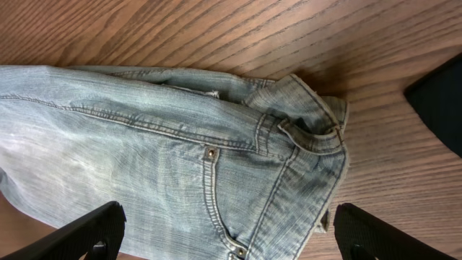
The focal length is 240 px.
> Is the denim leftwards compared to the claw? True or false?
True
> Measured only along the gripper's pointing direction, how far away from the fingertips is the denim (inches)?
The denim is 4.3 in ahead.
